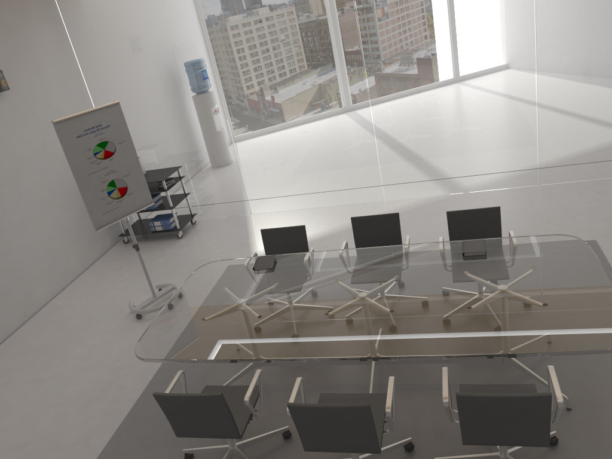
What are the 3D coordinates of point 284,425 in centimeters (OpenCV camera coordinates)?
(-15, 135, 365)

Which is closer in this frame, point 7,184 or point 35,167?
point 7,184

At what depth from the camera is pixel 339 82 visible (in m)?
6.41

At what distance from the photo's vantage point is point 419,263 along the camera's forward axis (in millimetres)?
3839

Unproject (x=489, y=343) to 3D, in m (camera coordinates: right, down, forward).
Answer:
(1.01, 0.63, 2.90)

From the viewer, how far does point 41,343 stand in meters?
5.36

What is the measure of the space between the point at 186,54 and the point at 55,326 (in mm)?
3582

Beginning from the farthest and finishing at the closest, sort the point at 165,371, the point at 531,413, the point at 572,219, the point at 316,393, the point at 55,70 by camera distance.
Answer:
the point at 55,70 → the point at 572,219 → the point at 165,371 → the point at 316,393 → the point at 531,413

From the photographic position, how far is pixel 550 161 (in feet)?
20.6

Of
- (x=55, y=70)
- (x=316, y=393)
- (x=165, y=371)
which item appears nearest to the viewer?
(x=316, y=393)

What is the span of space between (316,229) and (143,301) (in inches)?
87.5

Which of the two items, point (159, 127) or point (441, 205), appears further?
point (159, 127)

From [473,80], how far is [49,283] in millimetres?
5461

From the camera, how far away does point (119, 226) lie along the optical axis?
24.9 feet

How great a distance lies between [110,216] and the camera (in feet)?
16.5

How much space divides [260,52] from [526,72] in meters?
3.09

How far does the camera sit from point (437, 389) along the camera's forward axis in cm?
367

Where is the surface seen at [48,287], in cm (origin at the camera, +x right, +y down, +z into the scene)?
(-302, 68, 621)

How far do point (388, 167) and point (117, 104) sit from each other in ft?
11.0

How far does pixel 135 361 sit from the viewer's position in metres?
4.73

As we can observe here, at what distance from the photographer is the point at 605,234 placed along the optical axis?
5.09 metres

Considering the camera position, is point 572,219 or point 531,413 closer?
point 531,413

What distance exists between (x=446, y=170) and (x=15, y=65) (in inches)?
205
